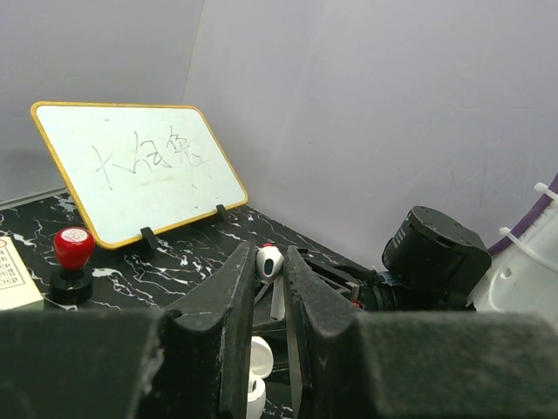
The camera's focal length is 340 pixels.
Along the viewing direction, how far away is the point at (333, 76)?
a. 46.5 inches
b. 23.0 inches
b.
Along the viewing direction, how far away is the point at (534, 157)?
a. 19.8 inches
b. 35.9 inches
a.
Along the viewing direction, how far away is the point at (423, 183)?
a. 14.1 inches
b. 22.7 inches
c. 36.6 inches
b.
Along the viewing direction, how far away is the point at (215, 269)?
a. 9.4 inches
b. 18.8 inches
b.
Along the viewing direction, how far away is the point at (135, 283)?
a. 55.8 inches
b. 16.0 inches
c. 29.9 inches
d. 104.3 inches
b.
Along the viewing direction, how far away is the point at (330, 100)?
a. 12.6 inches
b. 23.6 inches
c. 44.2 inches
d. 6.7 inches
b.
